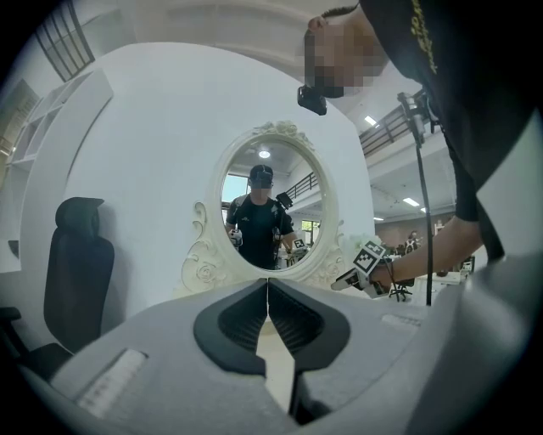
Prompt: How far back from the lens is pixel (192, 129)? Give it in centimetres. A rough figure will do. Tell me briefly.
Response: The camera is separated from pixel (192, 129) by 41 centimetres.

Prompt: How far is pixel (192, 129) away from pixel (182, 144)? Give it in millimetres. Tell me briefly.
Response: The 3D distance between pixel (192, 129) and pixel (182, 144) comes to 82 millimetres.

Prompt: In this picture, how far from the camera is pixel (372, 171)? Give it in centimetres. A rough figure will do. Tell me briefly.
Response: The range from the camera to pixel (372, 171) is 234 centimetres.

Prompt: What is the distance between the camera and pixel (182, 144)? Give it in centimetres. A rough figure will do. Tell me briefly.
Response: Pixel (182, 144) sits 39 centimetres from the camera.

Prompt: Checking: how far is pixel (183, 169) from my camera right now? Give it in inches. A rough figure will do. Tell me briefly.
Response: In camera coordinates, pixel (183, 169) has a depth of 15 inches.

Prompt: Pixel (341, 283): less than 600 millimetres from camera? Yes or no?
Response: yes

